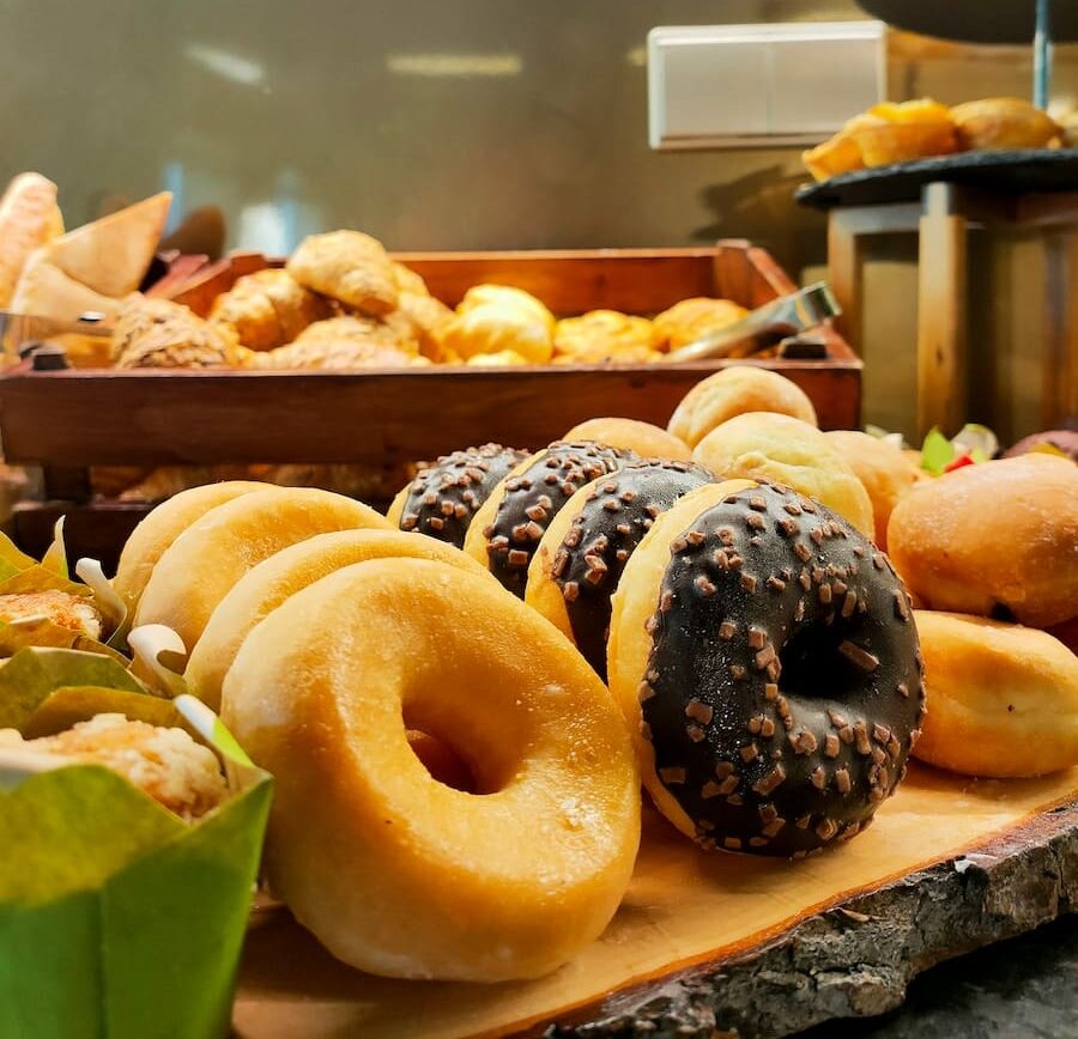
### How wide is the chocolate glazed donut at (780, 674) where the fingers would close on it (inches)?
around 3.3 in

### How wide is the glazed donut at (413, 825) where the fingers would close on it (inches)?
around 3.7 in

### How wide is the wooden post at (942, 313) where the fingers would close on it (inches)?
around 1.0 in

### which one closer to camera, the glazed donut at (413, 825) or the donut hole at (453, 752)?
the glazed donut

### how long the donut hole at (453, 752) in real life
Answer in inches.
around 1.1 in

### Longest visible extent of the white wall plate (inches)?
around 6.1 in

